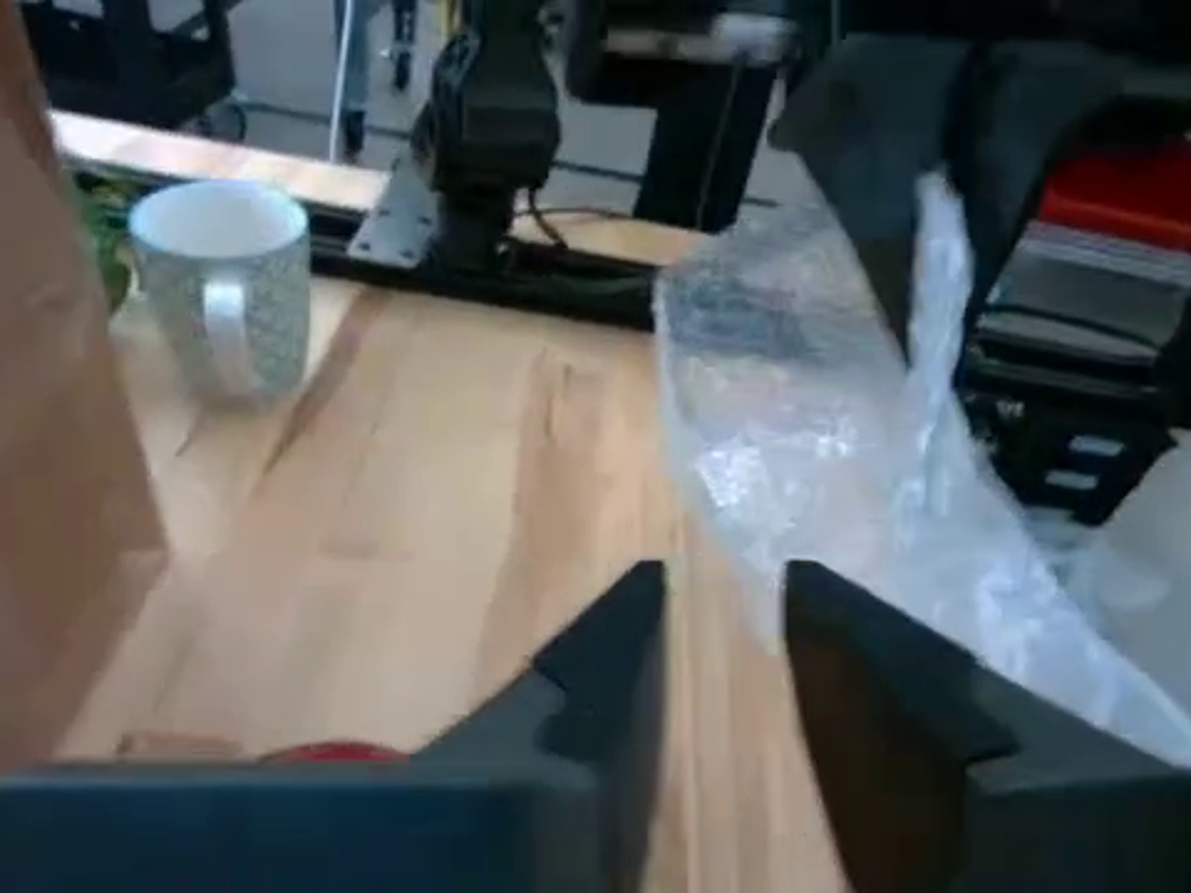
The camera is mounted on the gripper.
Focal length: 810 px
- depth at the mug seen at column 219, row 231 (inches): 16.9
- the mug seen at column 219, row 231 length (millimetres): 120
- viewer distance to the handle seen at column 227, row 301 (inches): 15.7
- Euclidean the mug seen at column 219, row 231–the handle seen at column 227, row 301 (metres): 0.056
